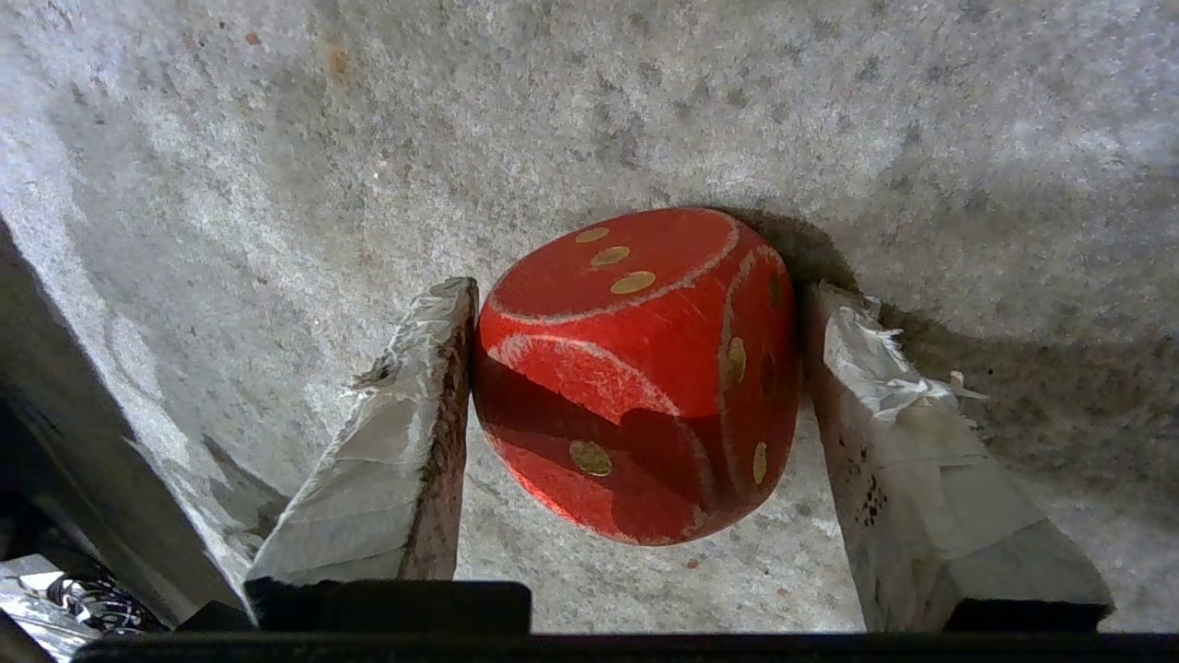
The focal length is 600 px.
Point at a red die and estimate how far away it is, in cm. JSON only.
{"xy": [635, 377], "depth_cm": 8.6}
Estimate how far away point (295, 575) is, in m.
0.064
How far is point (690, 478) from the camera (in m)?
0.093
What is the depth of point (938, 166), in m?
0.096
